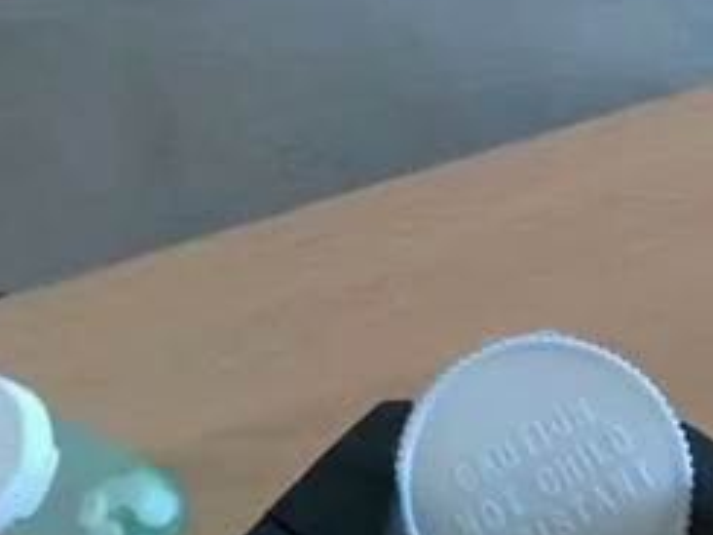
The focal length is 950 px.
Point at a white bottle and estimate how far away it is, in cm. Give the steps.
Pixel: (544, 492)
Edges: (399, 455), (689, 525)
Apparent size = √((689 - 399)² + (525 - 455)²) = 298 px
Physical size ≈ 2.6 cm
Distance from the camera = focal length · physical size / apparent size = 950 · 2.6 / 298 = 8.3 cm
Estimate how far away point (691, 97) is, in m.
0.218
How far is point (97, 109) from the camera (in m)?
1.530
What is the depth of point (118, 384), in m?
0.215
